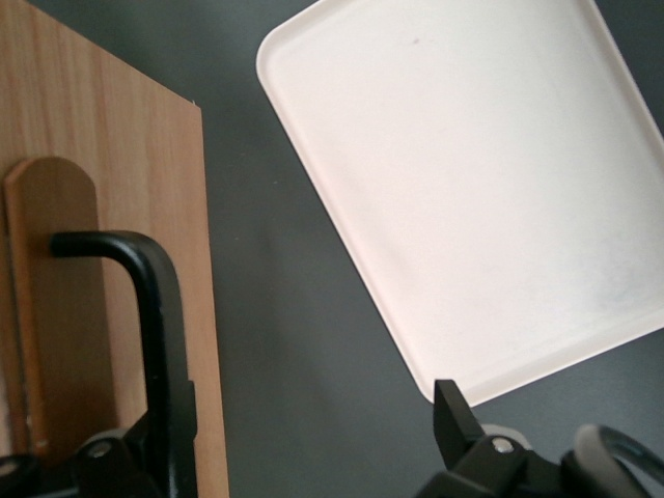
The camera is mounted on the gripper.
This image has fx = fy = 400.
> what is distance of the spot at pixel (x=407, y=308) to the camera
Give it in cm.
Roughly 37.0 cm from the viewpoint.
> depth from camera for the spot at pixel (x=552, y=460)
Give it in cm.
Somewhere near 36.8 cm.
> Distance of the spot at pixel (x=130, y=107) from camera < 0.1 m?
no
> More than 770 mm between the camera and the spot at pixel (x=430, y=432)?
no
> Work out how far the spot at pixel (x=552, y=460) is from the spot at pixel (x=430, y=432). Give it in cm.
I get 11.4 cm.
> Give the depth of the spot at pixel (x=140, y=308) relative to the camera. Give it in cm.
10.9 cm from the camera.
